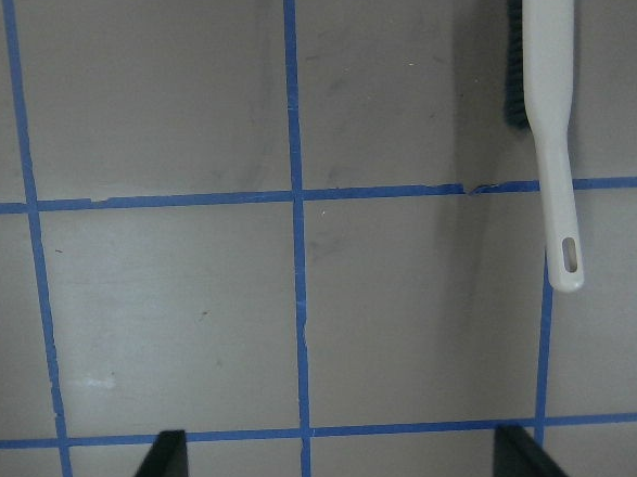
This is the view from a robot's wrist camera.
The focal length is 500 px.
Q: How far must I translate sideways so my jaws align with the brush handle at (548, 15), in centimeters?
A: Right by 18.1 centimeters
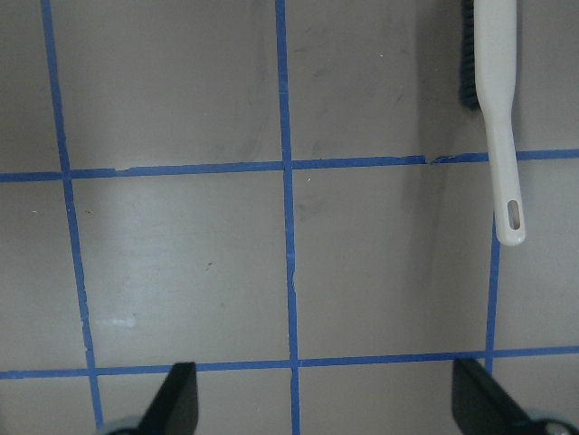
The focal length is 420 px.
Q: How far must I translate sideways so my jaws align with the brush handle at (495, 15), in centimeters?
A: Right by 17.9 centimeters
